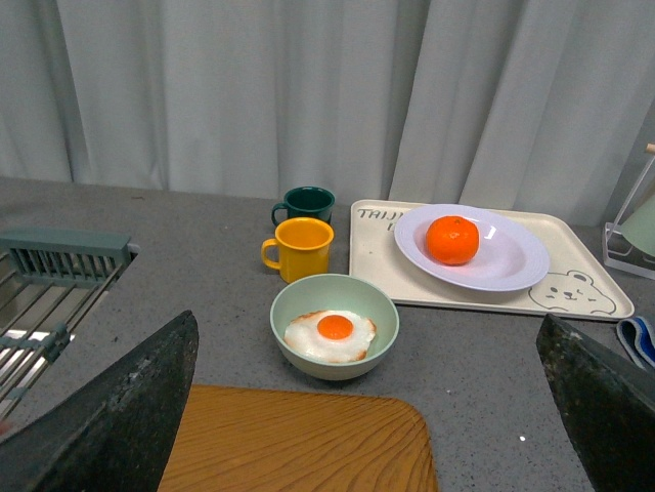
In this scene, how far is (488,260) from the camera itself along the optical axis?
2.051 feet

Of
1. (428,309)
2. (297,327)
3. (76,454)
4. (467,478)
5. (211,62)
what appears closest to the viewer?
(76,454)

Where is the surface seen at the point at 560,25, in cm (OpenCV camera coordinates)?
(32.1, -31.2, 55.7)

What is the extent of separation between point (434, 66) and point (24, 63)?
2.128 ft

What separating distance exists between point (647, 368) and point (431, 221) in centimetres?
33.8

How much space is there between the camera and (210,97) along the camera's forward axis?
0.663 m

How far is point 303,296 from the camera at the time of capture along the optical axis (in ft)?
1.554

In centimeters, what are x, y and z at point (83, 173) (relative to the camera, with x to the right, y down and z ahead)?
(-46.7, -15.0, 77.8)

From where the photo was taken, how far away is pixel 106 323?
18.81 inches

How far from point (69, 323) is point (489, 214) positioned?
0.655 m

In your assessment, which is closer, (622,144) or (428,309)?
(428,309)

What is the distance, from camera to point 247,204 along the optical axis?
74.5cm

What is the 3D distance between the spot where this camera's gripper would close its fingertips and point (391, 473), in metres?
0.285

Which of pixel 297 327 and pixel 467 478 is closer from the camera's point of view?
pixel 467 478

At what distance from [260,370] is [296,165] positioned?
0.409 m

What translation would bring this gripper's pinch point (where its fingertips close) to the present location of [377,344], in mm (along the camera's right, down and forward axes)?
(43, 80, 331)

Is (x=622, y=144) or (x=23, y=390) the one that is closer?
(x=23, y=390)

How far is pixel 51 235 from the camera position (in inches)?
24.07

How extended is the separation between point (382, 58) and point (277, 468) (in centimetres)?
55.1

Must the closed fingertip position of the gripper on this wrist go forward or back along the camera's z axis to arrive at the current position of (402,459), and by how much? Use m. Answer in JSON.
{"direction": "forward", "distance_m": 0.240}

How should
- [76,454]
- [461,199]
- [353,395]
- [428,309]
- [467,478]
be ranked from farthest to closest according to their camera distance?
[461,199] → [428,309] → [353,395] → [467,478] → [76,454]

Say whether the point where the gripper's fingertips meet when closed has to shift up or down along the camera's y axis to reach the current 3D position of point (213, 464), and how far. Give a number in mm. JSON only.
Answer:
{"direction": "down", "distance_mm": 154}

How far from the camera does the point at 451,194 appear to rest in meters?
0.740

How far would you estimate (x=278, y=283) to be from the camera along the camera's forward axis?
554mm

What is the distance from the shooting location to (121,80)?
657 mm

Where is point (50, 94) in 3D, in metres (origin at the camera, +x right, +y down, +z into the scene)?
(-0.473, -0.269, 0.693)

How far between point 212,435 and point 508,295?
41.4 centimetres
